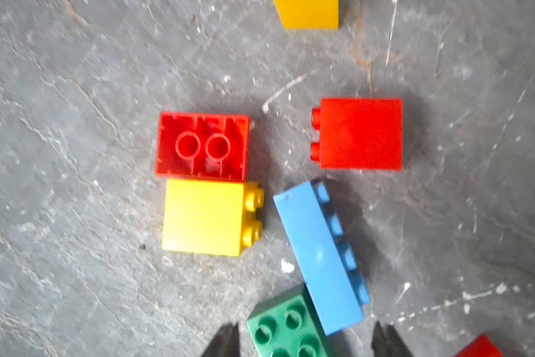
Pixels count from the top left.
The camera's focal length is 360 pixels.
> When the blue brick seen at (x=324, y=255) is moved to the yellow brick seen at (x=211, y=224), does it go right or left in the photo?
Left.
> is the blue brick seen at (x=324, y=255) more than 0.04 meters across
No.
